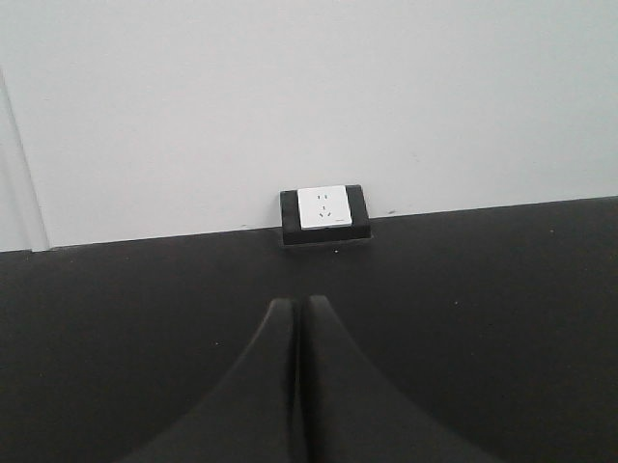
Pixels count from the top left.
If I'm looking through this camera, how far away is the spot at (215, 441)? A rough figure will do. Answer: I'd estimate 0.06 m.
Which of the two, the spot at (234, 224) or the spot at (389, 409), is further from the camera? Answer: The spot at (234, 224), by depth.
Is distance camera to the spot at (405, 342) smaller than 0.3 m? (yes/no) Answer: no
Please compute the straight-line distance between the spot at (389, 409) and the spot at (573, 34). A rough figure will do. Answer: Somewhere around 0.88 m.
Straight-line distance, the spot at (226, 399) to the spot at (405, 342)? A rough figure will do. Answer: It's about 0.48 m.
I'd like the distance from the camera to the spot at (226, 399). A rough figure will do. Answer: It's about 0.07 m away.
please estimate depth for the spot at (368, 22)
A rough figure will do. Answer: About 0.75 m from the camera.
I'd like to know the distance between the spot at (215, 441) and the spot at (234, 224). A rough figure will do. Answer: Around 0.81 m, point to point.
